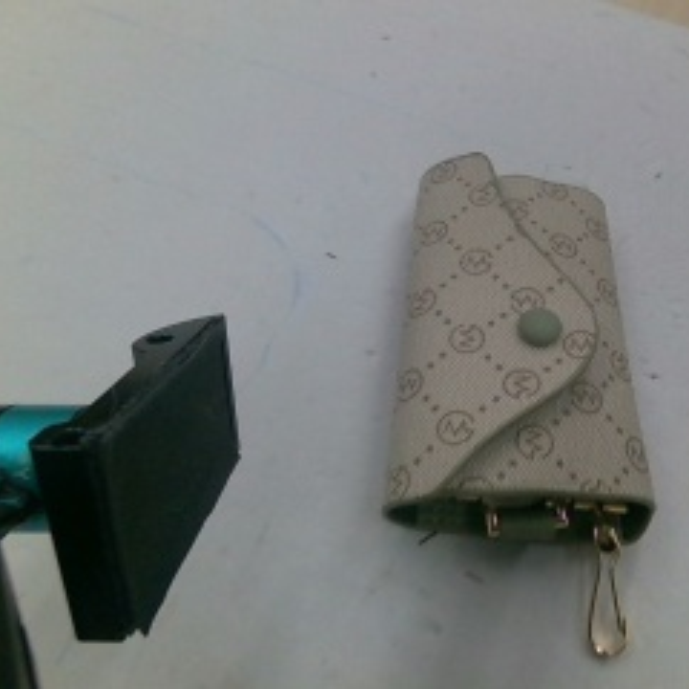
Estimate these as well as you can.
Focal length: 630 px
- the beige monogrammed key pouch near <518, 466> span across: 5.8 cm
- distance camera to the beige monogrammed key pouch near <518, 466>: 13.6 cm
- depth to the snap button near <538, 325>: 15.1 cm
